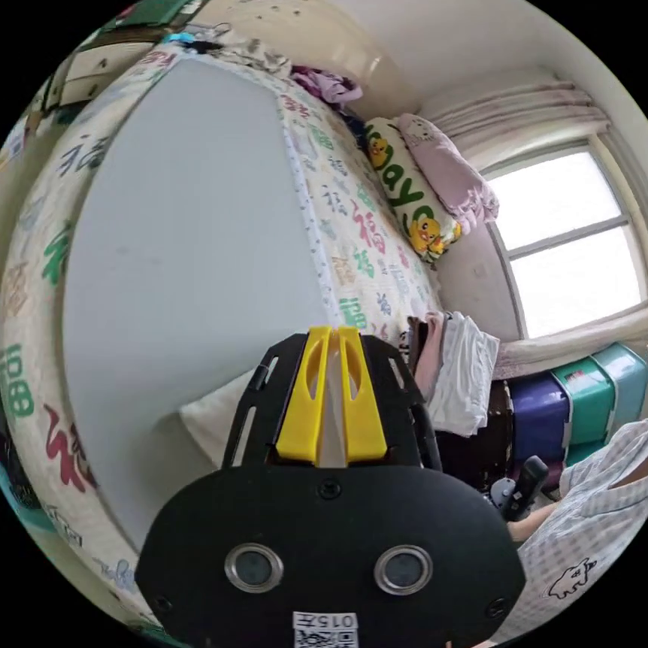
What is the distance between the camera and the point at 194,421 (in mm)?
231

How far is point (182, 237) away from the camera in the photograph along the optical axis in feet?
0.907

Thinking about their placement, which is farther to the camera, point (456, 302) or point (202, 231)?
point (456, 302)

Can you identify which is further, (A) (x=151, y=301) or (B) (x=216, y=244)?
(B) (x=216, y=244)

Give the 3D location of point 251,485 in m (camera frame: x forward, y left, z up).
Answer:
(0.047, 0.021, -0.044)

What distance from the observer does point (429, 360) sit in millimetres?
636

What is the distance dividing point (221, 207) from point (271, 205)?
0.431ft

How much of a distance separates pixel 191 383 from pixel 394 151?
4.964 feet

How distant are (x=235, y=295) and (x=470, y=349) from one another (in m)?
0.713

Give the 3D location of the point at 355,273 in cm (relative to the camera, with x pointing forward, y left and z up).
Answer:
(63.2, -9.7, 15.5)

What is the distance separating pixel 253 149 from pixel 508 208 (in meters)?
2.122

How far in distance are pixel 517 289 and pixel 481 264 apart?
1.251ft

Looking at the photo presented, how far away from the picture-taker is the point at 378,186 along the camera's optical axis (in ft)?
3.717

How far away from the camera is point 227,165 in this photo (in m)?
0.368

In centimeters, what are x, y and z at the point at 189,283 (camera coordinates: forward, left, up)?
(27.7, 20.0, 6.1)

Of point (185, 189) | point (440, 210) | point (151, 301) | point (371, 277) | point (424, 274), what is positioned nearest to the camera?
point (151, 301)

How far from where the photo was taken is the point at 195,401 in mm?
244

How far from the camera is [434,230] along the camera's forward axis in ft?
3.351

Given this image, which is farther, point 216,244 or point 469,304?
point 469,304

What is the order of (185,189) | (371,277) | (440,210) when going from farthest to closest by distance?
1. (440,210)
2. (371,277)
3. (185,189)

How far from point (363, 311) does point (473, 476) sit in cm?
132.0

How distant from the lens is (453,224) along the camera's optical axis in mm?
996

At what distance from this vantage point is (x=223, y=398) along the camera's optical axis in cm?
25.6
